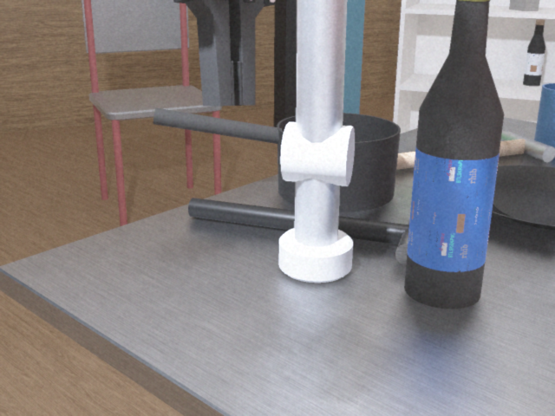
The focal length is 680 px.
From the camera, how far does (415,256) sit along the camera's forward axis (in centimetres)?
65.8

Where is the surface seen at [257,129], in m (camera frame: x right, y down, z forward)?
(-0.028, -0.106, 0.916)

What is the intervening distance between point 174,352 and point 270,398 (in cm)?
10.4

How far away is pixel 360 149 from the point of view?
34.02 inches

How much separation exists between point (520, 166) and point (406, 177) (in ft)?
0.553

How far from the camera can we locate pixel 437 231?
63.2 cm

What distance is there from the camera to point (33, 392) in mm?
1645

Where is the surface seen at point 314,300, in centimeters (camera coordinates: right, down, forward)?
(3.6, 9.1, 67.0)

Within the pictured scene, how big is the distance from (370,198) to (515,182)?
24.0cm

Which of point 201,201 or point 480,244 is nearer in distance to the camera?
point 480,244

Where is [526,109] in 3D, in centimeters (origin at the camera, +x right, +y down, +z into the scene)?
(95.0, -37.5, 258.5)

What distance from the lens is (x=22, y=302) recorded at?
0.711 m

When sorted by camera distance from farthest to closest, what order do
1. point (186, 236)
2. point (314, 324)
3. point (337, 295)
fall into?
point (186, 236)
point (337, 295)
point (314, 324)

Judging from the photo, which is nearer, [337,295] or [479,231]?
[479,231]

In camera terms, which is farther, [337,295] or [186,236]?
[186,236]

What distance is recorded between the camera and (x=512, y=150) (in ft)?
3.705

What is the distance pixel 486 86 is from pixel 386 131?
0.384 m

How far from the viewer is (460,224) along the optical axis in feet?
2.046

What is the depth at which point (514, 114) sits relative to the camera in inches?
102.63

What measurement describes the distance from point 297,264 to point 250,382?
0.182m

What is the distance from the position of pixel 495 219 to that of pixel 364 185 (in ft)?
0.568

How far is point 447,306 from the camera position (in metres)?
0.655

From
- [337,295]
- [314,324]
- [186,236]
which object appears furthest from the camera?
[186,236]
